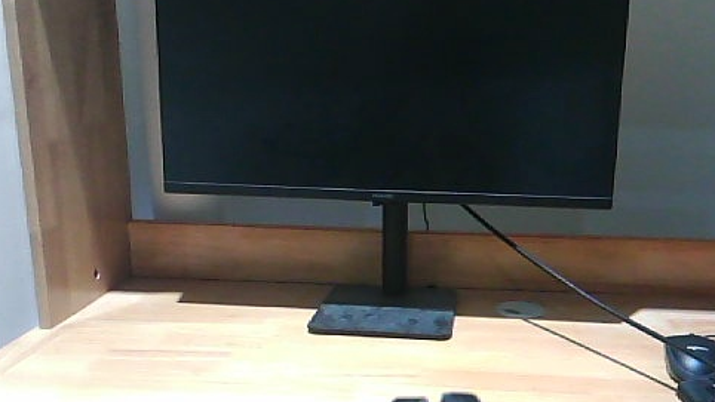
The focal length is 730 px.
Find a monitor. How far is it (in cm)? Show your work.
Pixel: (390, 66)
Endpoints: (162, 136), (617, 136)
Apparent span = 617 - 162 = 455 px
Real span: about 54.9 cm
Distance = focal length * real span / apparent span = 730 * 54.9 / 455 = 88.1 cm
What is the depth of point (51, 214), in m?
0.84
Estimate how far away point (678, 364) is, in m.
0.79
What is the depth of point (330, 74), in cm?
87.3
